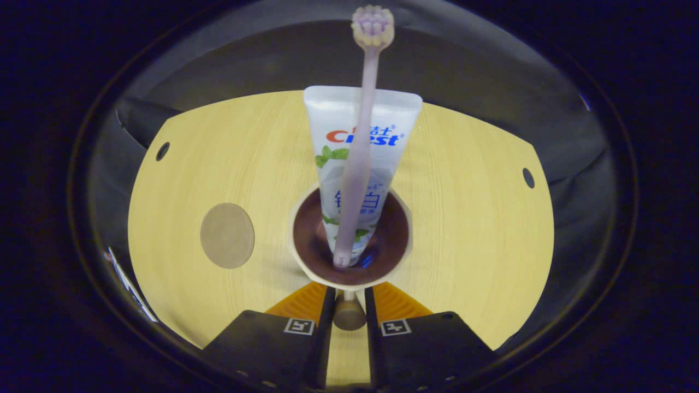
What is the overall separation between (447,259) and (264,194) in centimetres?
29.4

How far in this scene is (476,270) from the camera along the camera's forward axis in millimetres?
230

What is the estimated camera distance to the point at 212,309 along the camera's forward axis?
0.195 m

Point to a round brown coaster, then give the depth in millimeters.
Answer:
[227, 235], 222 millimeters

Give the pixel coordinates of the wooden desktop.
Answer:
(464, 218)

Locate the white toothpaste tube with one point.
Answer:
(377, 123)

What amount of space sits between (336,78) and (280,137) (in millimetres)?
195

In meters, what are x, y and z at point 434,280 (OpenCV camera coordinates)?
(0.131, 0.112, 0.225)

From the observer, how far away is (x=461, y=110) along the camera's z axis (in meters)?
0.300

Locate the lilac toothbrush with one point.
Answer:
(365, 98)

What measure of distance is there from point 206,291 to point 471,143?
60.9 cm

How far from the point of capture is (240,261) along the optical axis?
0.216 meters

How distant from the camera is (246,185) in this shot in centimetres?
24.7

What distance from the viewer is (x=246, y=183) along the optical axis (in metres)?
0.247

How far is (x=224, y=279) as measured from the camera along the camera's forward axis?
211 millimetres

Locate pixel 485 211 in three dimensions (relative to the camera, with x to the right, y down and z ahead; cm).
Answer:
(25.2, -0.5, 25.6)

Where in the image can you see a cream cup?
(350, 284)

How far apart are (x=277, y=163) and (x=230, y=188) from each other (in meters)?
0.093

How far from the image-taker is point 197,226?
23.1 cm
